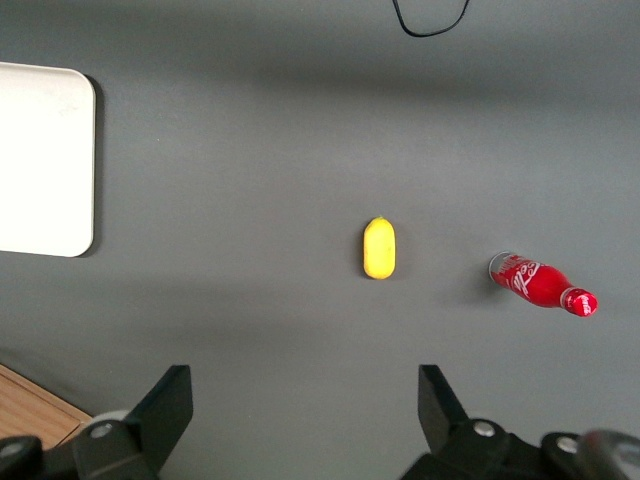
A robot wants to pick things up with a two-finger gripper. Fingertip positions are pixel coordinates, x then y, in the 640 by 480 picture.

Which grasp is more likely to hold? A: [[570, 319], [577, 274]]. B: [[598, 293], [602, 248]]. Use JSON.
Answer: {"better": "A", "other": "misses"}

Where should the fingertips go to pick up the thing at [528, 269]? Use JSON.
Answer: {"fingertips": [[537, 310], [592, 273]]}

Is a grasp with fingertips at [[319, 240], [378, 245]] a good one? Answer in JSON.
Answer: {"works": false, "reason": "finger_hits_object"}

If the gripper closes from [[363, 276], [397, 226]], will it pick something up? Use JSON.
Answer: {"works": true}

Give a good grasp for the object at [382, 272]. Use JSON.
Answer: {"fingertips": [[356, 247], [397, 246]]}

